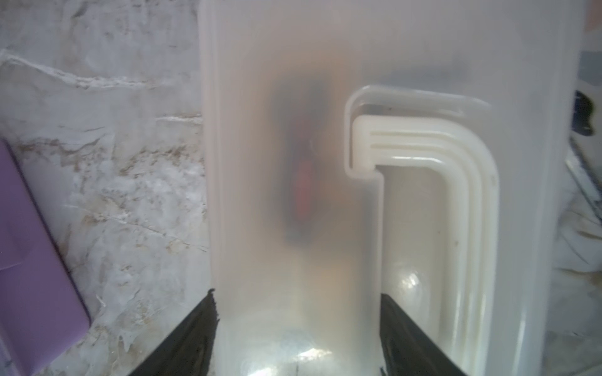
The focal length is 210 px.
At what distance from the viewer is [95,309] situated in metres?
0.264

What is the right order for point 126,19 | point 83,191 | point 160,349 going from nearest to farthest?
point 160,349 < point 126,19 < point 83,191

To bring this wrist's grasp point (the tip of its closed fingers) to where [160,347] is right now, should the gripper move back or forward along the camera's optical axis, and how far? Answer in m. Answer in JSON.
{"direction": "back", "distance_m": 0.029}

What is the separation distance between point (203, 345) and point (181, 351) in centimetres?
1.8

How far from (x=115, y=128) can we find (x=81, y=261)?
0.161 meters

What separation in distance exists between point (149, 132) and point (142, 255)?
13.2 cm

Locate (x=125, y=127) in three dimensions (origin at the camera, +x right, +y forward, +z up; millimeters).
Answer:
(-187, 229, 61)

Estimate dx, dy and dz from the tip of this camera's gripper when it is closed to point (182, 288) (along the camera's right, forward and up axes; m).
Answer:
(-0.133, 0.148, -0.059)

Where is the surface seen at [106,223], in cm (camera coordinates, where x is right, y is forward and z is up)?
(-22.3, 24.7, -4.0)

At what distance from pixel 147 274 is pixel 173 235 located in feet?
0.192

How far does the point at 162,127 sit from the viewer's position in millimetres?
224

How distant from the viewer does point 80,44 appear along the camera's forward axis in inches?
8.82

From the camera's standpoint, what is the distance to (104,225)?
24.8cm

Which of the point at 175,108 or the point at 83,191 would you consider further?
the point at 83,191

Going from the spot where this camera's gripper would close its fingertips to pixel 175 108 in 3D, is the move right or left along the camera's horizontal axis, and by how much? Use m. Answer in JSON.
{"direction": "left", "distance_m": 0.127}

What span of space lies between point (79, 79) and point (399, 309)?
0.349 m

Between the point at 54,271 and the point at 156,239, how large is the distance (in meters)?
0.136

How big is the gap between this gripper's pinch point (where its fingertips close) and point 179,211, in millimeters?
191

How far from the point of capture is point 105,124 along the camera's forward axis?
0.761 feet

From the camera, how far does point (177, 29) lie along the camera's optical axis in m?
0.209

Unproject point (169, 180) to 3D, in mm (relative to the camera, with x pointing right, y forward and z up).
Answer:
(-139, 230, 7)

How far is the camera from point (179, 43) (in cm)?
21.1

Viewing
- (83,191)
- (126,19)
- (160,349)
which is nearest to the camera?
(160,349)

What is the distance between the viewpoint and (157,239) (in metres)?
0.240

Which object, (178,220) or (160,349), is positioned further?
(178,220)

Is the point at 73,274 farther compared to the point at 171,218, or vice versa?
the point at 73,274

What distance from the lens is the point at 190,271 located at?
239mm
